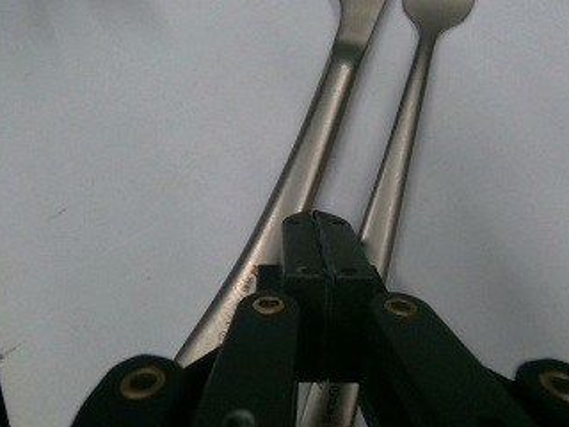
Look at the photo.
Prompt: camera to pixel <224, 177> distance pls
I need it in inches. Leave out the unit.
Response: 4.7

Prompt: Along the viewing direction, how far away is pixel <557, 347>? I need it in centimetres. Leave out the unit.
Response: 10.1

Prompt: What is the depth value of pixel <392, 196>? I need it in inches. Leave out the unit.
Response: 4.4

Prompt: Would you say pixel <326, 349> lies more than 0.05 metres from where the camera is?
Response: yes

